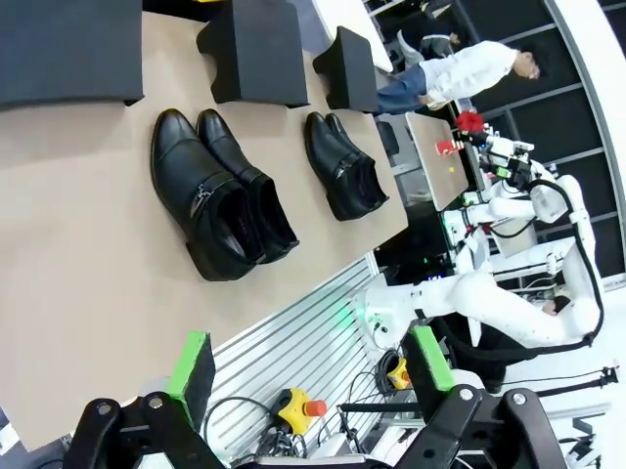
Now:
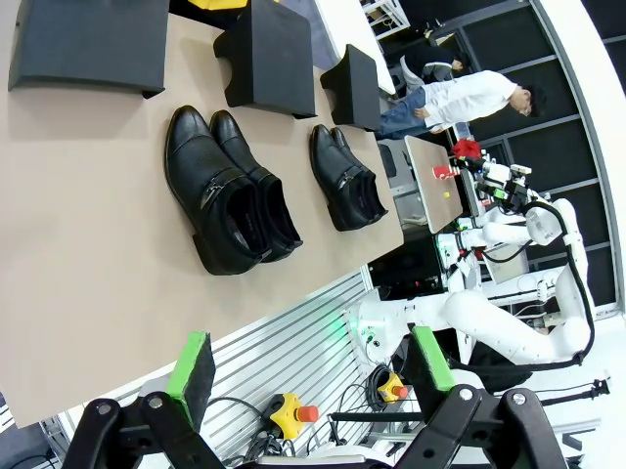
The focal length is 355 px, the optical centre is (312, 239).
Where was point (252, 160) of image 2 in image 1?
[243, 159]
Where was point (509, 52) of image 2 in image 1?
[507, 21]
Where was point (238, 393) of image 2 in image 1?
[246, 390]
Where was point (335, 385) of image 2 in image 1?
[343, 374]
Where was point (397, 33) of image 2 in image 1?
[392, 8]
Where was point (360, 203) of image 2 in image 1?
[360, 192]
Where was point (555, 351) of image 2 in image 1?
[564, 333]
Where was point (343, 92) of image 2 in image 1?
[337, 76]
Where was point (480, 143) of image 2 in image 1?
[483, 114]
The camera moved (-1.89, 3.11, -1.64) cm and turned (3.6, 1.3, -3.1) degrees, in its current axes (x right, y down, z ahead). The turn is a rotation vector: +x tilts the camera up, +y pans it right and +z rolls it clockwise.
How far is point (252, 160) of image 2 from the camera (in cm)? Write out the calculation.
Same point in image 1: (243, 159)
Lens distortion: small
With the camera's turn undone = (243, 159) rotated by (-3.6, -1.3, 3.1) degrees = (239, 178)
Shift in y = 178 - 160 = 18 px
Pixels from centre = 178 - 239 = -61 px
Depth = (focal length * move down - pixels from centre * move ahead) / shift = (355 * 3.11 - (-61) * (-1.64)) / 18 = (1104.05 - 100.04) / 18 = 1004.01 / 18 = 55.8 cm
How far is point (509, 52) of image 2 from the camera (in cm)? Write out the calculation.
Same point in image 1: (507, 21)
Lens distortion: too large to triangulate
Estimated depth: about 371.5 cm
